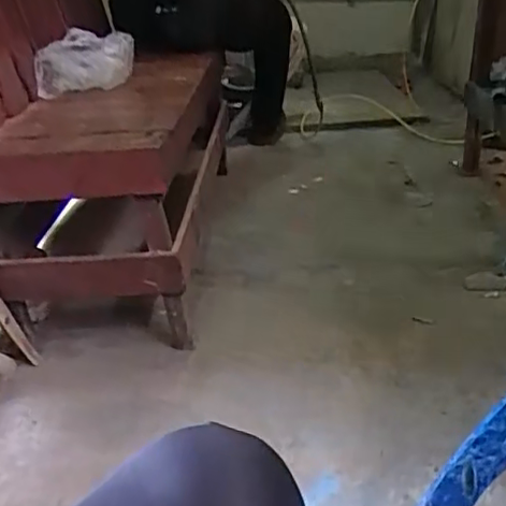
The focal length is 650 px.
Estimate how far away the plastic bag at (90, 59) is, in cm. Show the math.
Endpoints: (33, 68), (134, 51)
Actual size ≈ 21.3 cm
Apparent size = √((134 - 33)² + (68 - 51)²) = 102 px
Distance = focal length · actual size / apparent size = 650 · 21.3 / 102 = 135.7 cm
